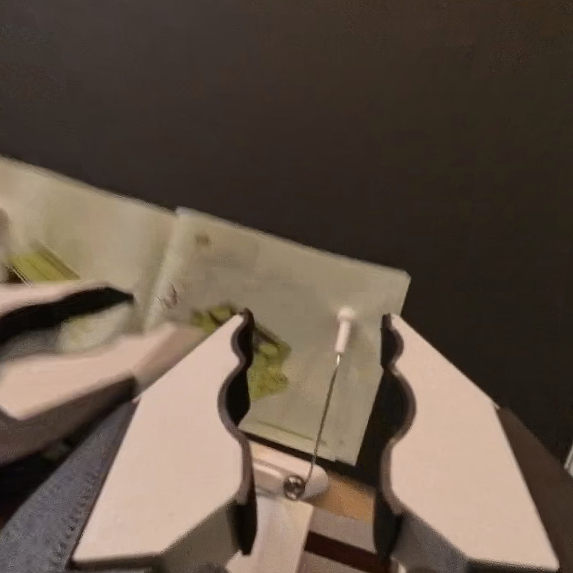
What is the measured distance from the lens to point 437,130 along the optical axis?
21.6 centimetres

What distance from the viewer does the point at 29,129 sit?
0.257m

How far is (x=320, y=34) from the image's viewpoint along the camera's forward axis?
235mm

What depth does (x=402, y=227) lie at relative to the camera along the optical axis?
0.697 feet

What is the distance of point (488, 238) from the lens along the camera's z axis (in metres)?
0.203

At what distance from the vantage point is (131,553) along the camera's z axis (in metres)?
0.059

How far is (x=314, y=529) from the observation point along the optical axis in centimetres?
32.8

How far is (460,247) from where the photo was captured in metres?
0.205
